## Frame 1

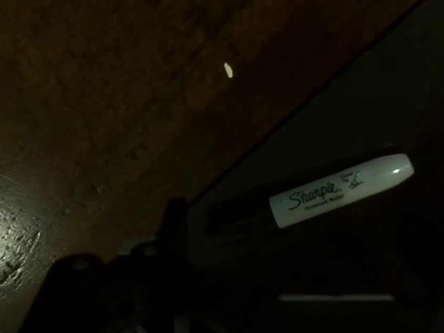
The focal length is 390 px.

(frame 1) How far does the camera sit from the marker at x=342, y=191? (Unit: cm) 23.9 centimeters
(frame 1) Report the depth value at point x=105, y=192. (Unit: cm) 27.3 centimeters
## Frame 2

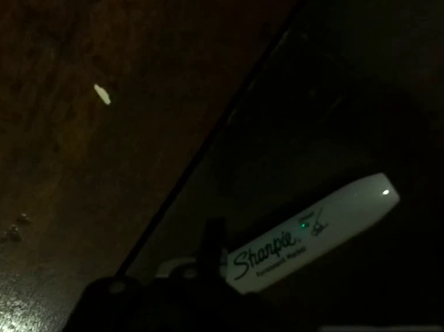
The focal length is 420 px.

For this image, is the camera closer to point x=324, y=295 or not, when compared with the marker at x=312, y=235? no
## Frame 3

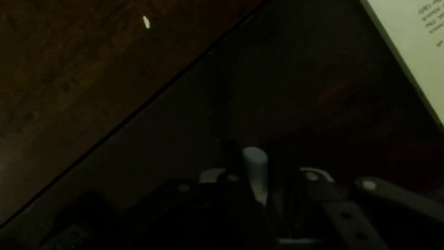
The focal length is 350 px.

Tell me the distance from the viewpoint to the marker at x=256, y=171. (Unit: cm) 16.1 centimeters
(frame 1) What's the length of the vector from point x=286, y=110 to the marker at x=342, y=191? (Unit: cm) 6.1 centimeters
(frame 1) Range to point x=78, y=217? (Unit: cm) 28.7 centimeters
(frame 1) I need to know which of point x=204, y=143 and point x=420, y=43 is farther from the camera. point x=204, y=143
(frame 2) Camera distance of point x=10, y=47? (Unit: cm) 16.9 centimeters
